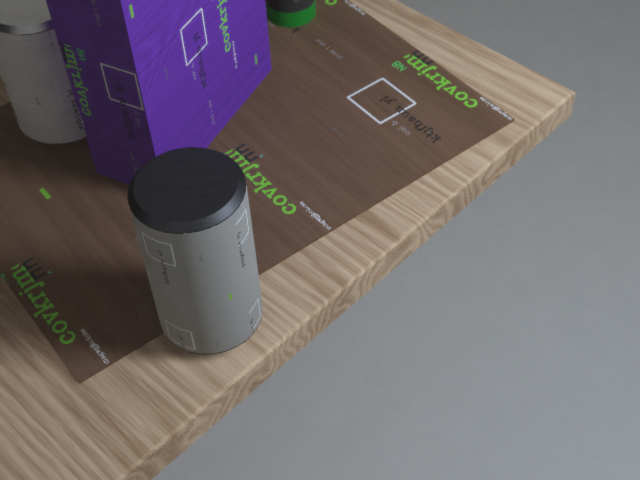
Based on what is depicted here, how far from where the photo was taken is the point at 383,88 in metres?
0.770

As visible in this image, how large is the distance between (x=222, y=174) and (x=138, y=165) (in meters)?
0.164

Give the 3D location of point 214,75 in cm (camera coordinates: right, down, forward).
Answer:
(-7.7, -12.0, 70.5)

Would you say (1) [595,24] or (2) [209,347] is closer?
(2) [209,347]

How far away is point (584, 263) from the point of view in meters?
1.496

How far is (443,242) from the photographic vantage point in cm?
153.4

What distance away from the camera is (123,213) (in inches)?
27.17

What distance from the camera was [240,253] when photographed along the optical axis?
0.552m

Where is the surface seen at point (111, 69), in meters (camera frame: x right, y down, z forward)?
(-0.134, -0.109, 0.622)

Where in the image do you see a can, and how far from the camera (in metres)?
(198,248), 0.528 metres

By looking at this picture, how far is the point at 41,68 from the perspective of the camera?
0.680m

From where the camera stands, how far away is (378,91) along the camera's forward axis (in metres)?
0.767

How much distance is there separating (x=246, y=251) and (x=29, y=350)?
167 mm

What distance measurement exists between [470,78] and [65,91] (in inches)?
12.39

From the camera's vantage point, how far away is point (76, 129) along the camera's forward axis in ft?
2.388

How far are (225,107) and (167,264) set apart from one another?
22.8 centimetres

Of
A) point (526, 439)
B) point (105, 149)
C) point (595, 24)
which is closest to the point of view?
point (105, 149)

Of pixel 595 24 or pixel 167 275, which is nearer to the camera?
pixel 167 275
